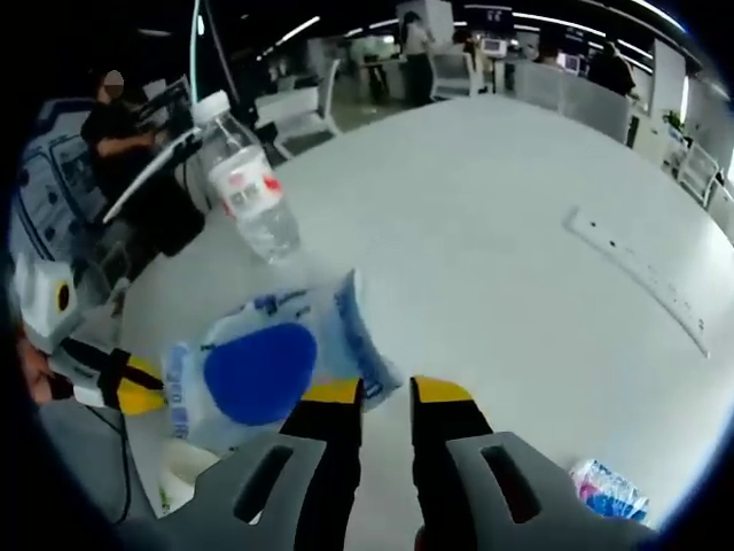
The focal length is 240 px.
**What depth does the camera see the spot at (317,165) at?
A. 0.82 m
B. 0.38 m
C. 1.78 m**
B

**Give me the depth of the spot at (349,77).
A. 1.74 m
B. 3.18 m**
B

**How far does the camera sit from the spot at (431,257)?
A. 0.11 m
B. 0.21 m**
B

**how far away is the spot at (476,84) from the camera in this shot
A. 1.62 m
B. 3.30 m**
A

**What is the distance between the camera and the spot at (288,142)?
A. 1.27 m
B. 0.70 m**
A

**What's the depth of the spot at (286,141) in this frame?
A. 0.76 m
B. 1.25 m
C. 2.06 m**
B

